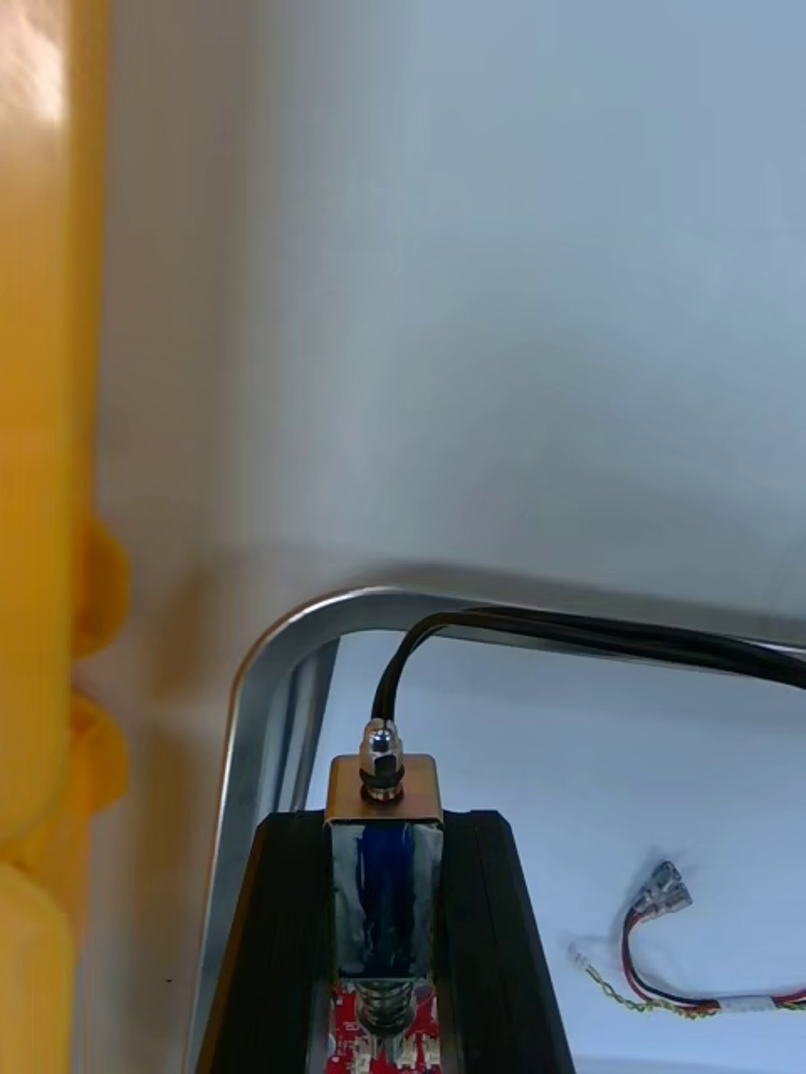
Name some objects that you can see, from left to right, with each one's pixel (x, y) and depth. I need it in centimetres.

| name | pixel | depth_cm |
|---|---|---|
| yellow plastic bin | [64, 579] | 11.6 |
| metal tray | [279, 692] | 17.5 |
| wire harness with connector | [665, 891] | 23.9 |

